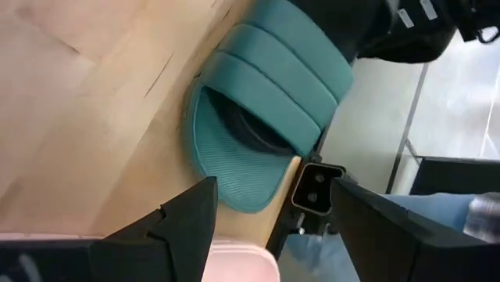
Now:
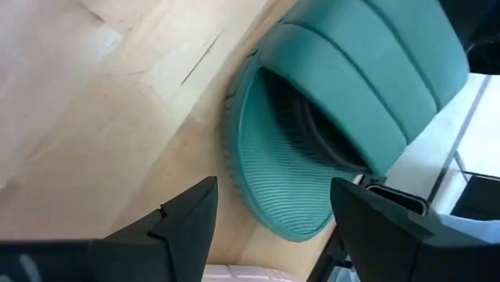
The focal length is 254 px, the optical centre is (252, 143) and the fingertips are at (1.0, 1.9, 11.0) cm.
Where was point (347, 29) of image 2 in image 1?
[261, 55]
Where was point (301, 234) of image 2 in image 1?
[255, 207]
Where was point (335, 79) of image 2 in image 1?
[258, 90]
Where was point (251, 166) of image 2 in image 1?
[206, 155]
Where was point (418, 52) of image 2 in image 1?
[313, 62]
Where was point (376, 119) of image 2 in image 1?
[293, 112]
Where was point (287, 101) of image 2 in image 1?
[227, 108]
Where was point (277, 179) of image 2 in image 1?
[229, 165]
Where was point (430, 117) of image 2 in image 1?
[334, 109]
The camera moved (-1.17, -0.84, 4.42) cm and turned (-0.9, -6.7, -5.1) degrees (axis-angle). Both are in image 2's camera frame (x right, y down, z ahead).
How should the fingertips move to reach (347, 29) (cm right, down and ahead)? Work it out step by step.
Same point in image 1: (261, 55)
Lens distortion: small
Corrected for the turn = (261, 55) rotated by (0.9, 6.7, 5.1) degrees = (299, 52)
Disparity in x = 299 − 347 = -48 px
Pixels from centre = 299 − 252 = 47 px
Depth = (focal length × move right − pixels from centre × move ahead) ÷ disparity = (254 × (-1.17) − 47 × 4.42) ÷ (-48) = (-297.18 − 207.74) ÷ (-48) = -504.92 ÷ (-48) = 10.5 cm
Right of the camera = (x − centre x) × depth ÷ focal length = (347 − 252) × 10.5 ÷ 254 = 3.9 cm
Down from the camera = (y − centre y) × depth ÷ focal length = (29 − 143) × 10.5 ÷ 254 = -4.7 cm
From the fingertips = (right, down, depth) − fingertips = (3.9, -4.7, 10.5) − (1.0, 1.9, 11.0) = (2.9, -6.6, -0.5) cm
Between the fingers? no
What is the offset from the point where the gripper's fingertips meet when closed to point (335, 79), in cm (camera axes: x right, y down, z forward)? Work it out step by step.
Same point in image 1: (258, 90)
Lens distortion: small
Corrected for the turn = (258, 90) rotated by (0.9, 6.7, 5.1) degrees = (293, 87)
Disparity in x = 293 − 335 = -42 px
Pixels from centre = 293 − 252 = 41 px
Depth = (focal length × move right − pixels from centre × move ahead) ÷ disparity = (254 × (-1.17) − 41 × 4.42) ÷ (-42) = (-297.18 − 181.22) ÷ (-42) = -478.4 ÷ (-42) = 11.4 cm
Right of the camera = (x − centre x) × depth ÷ focal length = (335 − 252) × 11.4 ÷ 254 = 3.7 cm
Down from the camera = (y − centre y) × depth ÷ focal length = (79 − 143) × 11.4 ÷ 254 = -2.9 cm
From the fingertips = (right, down, depth) − fingertips = (3.7, -2.9, 11.4) − (1.0, 1.9, 11.0) = (2.7, -4.8, 0.4) cm
Between the fingers? no
